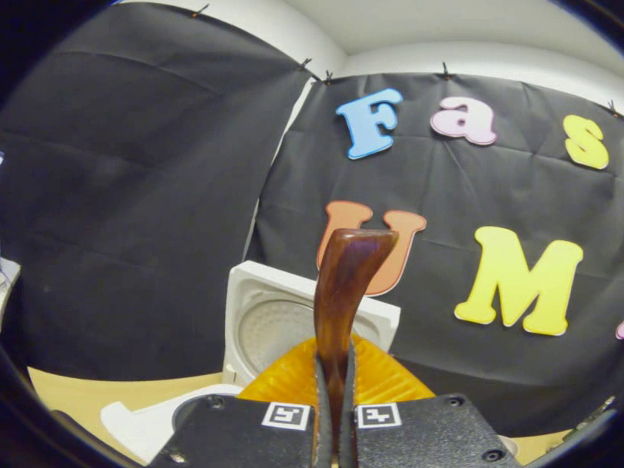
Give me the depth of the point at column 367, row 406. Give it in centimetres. About 6.0 cm.
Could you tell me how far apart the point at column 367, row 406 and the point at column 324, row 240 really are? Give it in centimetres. The distance is about 70.8 cm.
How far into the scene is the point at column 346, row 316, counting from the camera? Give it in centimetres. About 9.7 cm.
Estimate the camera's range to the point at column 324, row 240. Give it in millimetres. It's 767 mm away.
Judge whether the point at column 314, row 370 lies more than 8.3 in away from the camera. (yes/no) no
